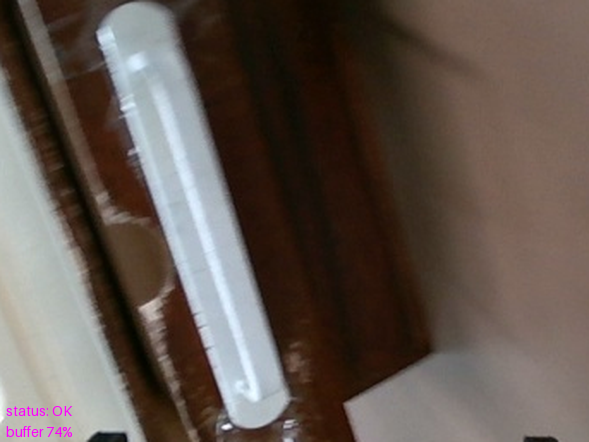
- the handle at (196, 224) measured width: 0.034 meters
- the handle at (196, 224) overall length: 0.220 meters
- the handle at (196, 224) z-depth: 0.308 meters
